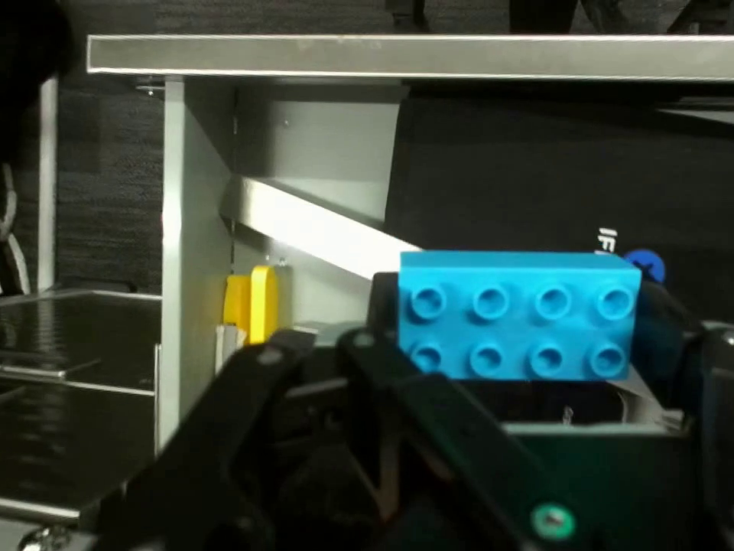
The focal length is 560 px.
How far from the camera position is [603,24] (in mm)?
654

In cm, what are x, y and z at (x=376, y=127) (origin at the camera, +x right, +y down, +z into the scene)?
(0.6, -8.4, 31.8)

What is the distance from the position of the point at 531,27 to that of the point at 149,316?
706mm

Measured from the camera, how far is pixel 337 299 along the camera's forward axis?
1.108 ft

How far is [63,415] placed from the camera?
0.447 meters

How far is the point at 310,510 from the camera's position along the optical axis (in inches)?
12.22

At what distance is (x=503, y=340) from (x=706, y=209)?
0.165 m

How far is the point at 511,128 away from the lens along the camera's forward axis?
272 millimetres

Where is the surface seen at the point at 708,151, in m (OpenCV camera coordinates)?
(0.158, -0.057, 0.248)

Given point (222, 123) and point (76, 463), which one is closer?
point (222, 123)

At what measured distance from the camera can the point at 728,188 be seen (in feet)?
0.814

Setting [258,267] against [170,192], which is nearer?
[170,192]

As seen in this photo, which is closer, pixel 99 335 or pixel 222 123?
pixel 222 123

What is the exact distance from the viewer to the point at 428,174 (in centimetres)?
28.7

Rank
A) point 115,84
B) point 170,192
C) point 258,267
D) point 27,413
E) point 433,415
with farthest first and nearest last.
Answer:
point 115,84
point 27,413
point 258,267
point 170,192
point 433,415

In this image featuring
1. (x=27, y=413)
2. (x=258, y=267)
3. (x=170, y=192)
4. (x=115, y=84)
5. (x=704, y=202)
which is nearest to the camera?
(x=704, y=202)

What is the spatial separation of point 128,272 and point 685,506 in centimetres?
145.4

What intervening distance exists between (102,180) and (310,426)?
1.439m

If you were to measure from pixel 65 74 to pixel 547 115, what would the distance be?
4.718 ft

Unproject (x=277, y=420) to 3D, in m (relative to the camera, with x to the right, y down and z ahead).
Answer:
(-0.017, 0.028, 0.109)

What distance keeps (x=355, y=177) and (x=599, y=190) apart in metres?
0.135

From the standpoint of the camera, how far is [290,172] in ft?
1.100

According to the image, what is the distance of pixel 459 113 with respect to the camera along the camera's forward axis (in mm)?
278
